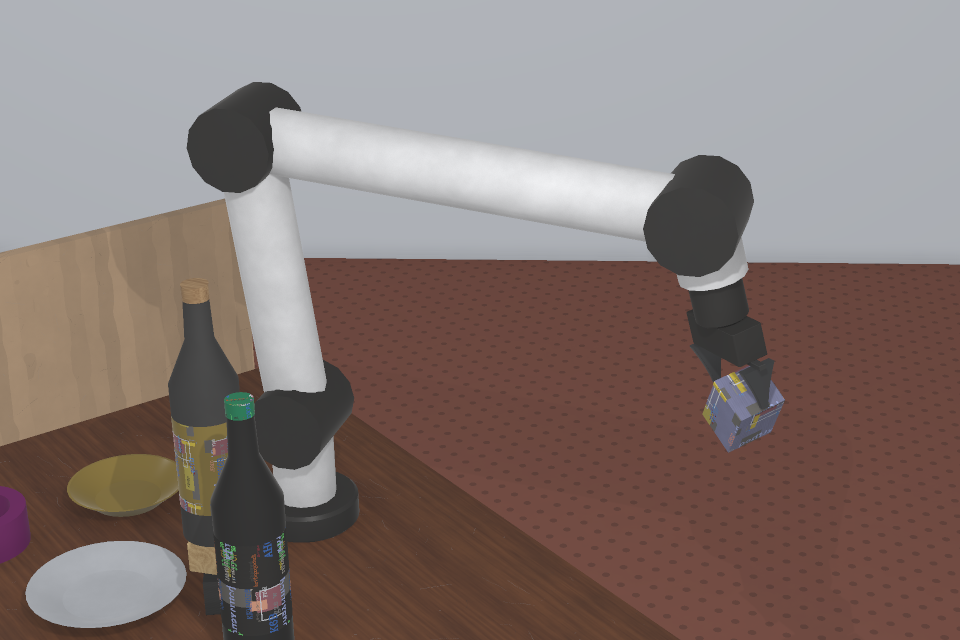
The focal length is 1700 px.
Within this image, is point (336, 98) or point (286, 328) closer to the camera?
point (286, 328)

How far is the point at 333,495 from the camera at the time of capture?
2.06m

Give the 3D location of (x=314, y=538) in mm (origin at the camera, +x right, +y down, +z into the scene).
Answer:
(-198, 261, 2031)

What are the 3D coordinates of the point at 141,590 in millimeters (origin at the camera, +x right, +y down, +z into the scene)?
(-387, 309, 1940)

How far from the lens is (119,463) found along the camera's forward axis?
2.19 metres

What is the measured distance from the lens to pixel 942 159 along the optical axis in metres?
4.37

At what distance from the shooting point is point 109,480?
2.17 metres

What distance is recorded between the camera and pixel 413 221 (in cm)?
454.0

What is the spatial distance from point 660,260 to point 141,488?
78.7cm

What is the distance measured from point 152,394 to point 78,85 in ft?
7.05

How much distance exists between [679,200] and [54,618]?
2.693 ft

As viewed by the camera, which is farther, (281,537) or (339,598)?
(339,598)

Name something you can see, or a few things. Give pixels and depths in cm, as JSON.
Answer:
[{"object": "box", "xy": [740, 411], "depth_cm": 181.3}, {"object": "bottle", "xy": [199, 412], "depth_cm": 181.3}]

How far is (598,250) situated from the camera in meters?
4.54

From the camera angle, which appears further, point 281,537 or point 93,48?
point 93,48

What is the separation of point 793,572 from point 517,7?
1762mm

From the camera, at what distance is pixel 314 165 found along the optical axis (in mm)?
1849

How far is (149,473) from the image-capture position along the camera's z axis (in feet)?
7.14
